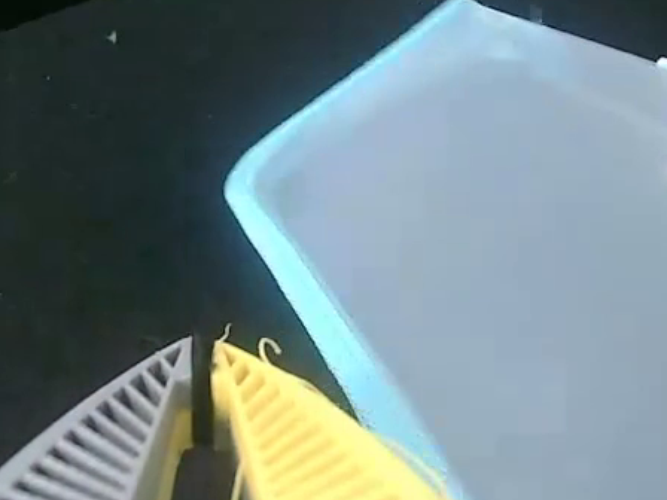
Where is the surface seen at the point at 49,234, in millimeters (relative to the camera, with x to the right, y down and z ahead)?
(-139, -8, 321)

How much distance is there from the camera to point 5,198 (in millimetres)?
345

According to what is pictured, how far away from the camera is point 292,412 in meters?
0.108

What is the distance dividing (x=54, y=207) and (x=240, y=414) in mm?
262

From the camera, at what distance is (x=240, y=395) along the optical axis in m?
0.114

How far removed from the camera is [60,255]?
1.019ft

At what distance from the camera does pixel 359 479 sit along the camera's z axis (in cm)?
9.2

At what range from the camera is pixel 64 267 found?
1.000ft

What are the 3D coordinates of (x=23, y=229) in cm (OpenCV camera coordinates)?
(-15.5, -1.0, 32.6)

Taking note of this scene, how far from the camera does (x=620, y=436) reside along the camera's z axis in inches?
8.19

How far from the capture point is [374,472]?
9.4 cm

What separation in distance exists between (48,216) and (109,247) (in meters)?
0.047

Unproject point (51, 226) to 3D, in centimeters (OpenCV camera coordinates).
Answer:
(-14.0, -1.1, 32.4)

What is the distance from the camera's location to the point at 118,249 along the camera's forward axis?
30.6cm

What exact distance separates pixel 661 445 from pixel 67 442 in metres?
0.175
